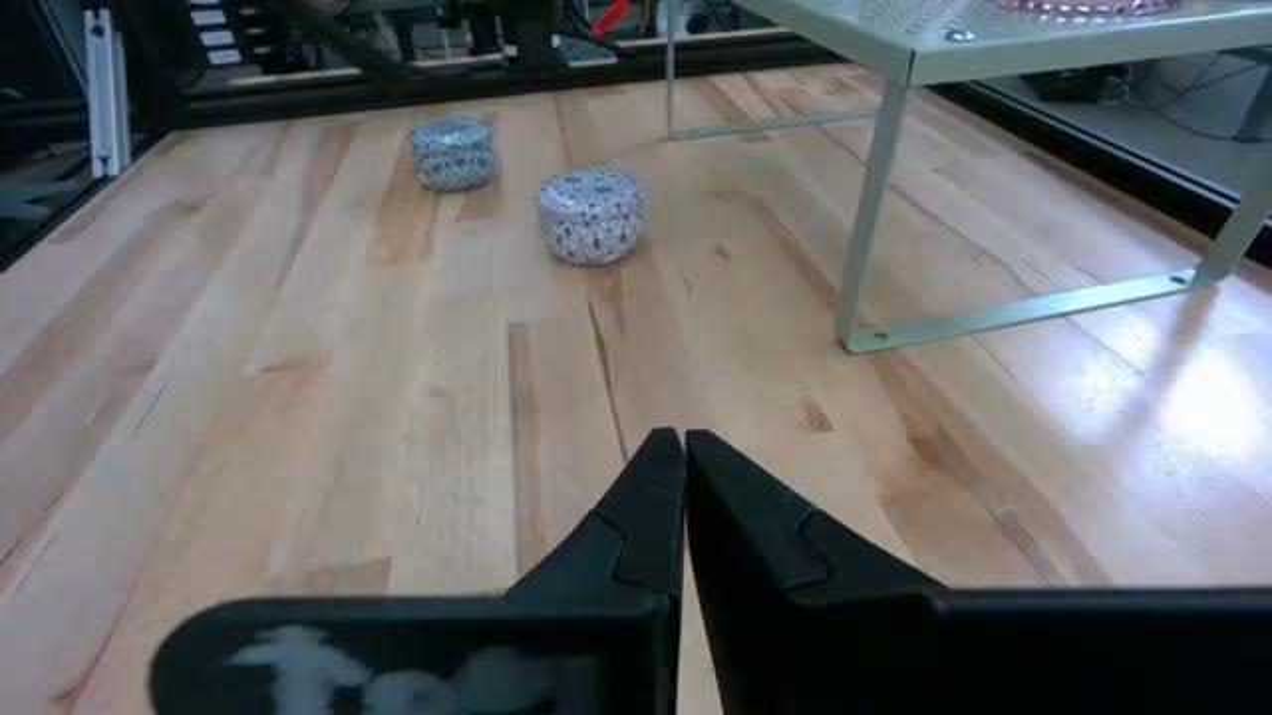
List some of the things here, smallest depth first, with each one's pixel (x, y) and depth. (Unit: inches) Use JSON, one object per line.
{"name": "speckled stone bowl", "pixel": [589, 215], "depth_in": 14.0}
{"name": "speckled stone bowl", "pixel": [450, 151], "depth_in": 17.9}

